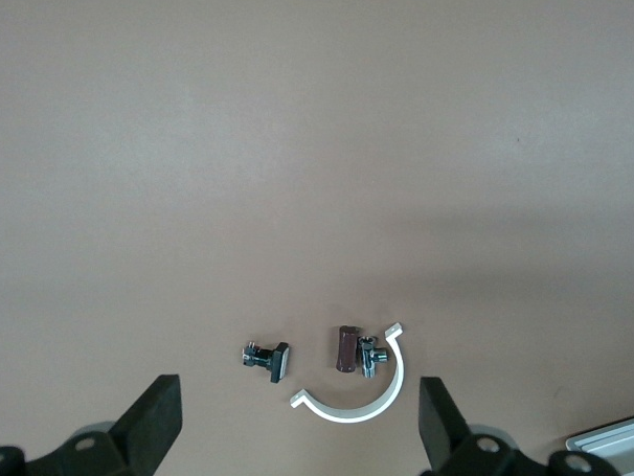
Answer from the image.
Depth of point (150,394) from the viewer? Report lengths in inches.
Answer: 5.3 in
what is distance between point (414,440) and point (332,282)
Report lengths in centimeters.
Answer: 28.4 cm
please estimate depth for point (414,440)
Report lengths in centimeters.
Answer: 61.7 cm
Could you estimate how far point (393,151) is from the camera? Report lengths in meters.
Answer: 0.554 m
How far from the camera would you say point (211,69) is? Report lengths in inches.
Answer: 21.4 in
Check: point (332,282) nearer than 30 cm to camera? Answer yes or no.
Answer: No
